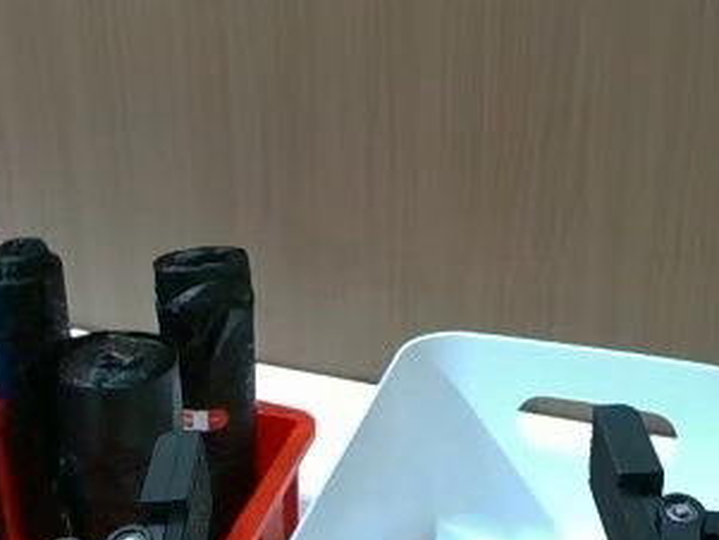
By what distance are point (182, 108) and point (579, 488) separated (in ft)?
1.141

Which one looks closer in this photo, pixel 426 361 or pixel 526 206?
pixel 426 361

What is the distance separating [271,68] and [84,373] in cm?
29.4

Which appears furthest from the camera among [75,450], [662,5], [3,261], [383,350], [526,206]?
[383,350]

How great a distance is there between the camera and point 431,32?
546 millimetres

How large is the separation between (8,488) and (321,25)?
0.315m

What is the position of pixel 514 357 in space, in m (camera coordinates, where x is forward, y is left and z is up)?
(0.472, -0.077, -0.042)

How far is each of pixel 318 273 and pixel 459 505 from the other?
0.199m

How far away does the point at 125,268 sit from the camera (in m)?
0.699

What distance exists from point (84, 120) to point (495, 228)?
299 mm

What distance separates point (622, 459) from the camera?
149 millimetres

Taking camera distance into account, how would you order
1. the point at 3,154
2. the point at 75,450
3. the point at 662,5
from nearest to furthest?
the point at 75,450
the point at 662,5
the point at 3,154

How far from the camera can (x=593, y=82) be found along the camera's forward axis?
0.524 metres

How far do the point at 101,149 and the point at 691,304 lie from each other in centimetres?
40.7

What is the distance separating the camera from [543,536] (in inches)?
19.51

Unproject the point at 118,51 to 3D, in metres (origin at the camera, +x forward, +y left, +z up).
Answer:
(0.628, 0.163, 0.148)

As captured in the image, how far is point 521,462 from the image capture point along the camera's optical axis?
488mm

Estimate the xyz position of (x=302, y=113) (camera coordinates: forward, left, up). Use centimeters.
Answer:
(59.8, 3.7, 10.1)

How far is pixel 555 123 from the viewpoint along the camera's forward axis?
0.542 metres

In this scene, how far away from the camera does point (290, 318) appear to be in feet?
2.182

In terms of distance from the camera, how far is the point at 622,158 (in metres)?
0.536

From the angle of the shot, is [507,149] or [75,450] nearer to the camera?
[75,450]

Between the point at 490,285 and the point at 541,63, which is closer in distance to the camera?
the point at 541,63
